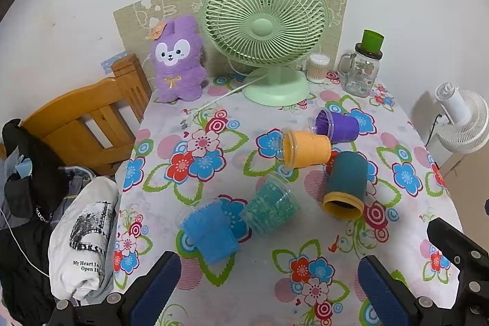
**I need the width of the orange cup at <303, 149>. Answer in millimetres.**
62

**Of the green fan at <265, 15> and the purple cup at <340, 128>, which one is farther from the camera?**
purple cup

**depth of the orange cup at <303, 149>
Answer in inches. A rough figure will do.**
13

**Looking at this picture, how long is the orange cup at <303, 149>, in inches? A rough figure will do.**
4

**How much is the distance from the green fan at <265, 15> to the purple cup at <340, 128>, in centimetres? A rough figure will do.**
24

